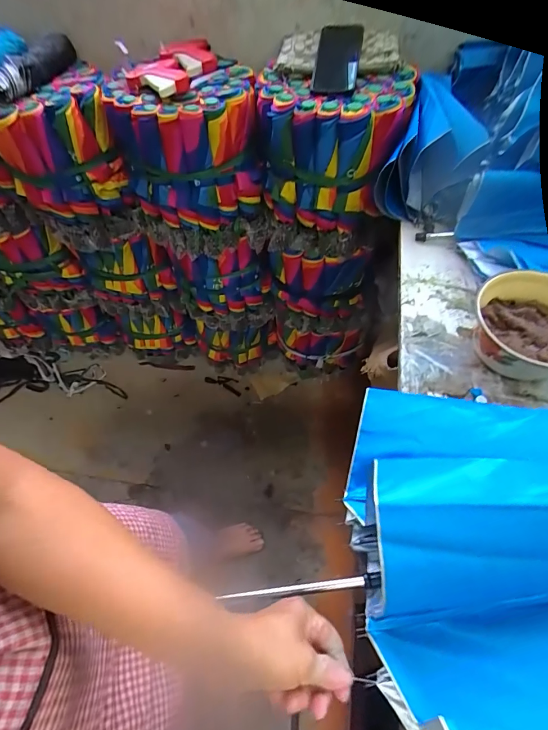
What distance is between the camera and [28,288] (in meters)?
1.134

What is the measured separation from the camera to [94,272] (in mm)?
1073

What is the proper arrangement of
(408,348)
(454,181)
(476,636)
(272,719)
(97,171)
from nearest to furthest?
1. (476,636)
2. (408,348)
3. (454,181)
4. (97,171)
5. (272,719)

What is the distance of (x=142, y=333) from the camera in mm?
1269

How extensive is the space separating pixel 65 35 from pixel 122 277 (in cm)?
52.6

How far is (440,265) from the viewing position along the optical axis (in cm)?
57.7

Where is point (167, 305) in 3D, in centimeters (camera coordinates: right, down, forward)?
(-33.4, -18.8, 114.7)

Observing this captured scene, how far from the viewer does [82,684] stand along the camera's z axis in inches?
12.47

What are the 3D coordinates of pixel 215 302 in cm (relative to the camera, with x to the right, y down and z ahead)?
(-16.3, -17.6, 102.6)

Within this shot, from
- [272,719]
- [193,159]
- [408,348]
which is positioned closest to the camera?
[408,348]

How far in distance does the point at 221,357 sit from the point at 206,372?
142mm

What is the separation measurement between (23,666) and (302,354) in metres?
1.019

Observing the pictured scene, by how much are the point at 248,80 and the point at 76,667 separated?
0.842 metres

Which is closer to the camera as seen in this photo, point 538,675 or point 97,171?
point 538,675

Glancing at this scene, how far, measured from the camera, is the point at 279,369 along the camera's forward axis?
53.71 inches

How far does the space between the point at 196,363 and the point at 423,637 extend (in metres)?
1.207

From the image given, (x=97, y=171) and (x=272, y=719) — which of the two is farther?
(x=272, y=719)

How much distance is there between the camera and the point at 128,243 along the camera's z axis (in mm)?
922

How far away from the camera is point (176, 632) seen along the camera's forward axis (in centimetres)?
27.0

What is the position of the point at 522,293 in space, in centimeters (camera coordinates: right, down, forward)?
(32.5, -9.3, 47.9)

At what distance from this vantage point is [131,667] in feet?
1.421

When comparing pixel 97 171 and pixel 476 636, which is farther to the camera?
pixel 97 171

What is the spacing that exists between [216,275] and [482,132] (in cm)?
62.6
